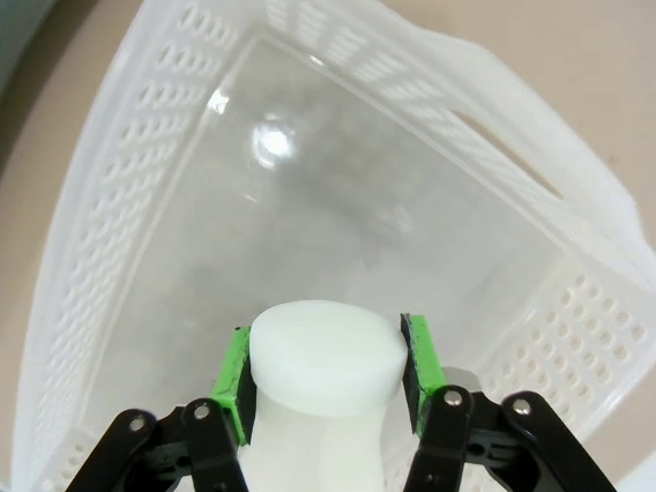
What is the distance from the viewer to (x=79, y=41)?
14.5cm

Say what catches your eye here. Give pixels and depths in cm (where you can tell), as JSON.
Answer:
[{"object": "basket walls", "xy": [128, 195]}, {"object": "flask", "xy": [326, 345], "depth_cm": 12.5}]

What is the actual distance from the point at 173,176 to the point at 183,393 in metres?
0.122

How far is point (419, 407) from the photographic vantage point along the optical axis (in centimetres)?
10.8

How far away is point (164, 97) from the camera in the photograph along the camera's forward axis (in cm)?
12.3

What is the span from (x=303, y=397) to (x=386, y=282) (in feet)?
0.297

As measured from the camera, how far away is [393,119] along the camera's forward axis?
0.166 m

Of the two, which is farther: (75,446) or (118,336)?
(75,446)

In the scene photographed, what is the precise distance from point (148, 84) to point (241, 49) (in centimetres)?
5.9

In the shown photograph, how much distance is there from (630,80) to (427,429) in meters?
0.197

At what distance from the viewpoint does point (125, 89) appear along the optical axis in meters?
0.097

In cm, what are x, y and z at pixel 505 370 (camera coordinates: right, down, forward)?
(9.2, 6.4, 19.8)

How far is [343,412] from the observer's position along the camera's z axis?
11.8 centimetres

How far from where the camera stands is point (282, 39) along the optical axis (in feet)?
0.493

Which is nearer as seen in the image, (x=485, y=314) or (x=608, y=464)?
(x=485, y=314)

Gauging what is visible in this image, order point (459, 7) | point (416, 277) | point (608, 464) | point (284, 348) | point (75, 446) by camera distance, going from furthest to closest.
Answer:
1. point (608, 464)
2. point (75, 446)
3. point (416, 277)
4. point (459, 7)
5. point (284, 348)

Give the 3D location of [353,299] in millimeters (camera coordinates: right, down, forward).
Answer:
(12, 26, 199)

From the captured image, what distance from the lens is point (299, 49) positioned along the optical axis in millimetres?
152
